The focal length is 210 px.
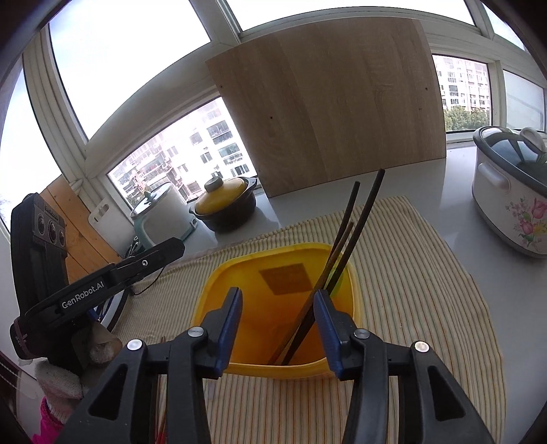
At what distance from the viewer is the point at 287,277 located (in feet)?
0.74

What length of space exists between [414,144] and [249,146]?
1.452 ft

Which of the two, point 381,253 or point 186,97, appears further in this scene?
point 186,97

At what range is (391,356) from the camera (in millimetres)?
63

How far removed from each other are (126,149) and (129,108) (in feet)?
0.51

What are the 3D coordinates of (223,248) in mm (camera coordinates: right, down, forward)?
(-120, 27, 480)

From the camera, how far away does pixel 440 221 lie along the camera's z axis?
1.010 ft

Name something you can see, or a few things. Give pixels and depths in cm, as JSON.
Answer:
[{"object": "brown chopstick", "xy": [336, 252], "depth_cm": 16.2}]

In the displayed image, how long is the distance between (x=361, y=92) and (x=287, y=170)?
281 millimetres

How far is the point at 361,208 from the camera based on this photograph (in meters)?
0.40

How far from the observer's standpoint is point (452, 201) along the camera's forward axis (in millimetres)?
324

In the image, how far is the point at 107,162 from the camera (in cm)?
53.8

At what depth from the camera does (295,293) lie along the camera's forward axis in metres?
0.24

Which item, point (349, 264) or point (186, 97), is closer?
point (349, 264)

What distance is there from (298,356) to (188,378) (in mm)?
235

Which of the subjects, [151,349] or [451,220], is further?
[451,220]

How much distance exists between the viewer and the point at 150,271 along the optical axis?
14.3 centimetres

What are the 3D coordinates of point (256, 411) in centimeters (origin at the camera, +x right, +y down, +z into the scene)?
(-2.4, 22.9, 20.5)
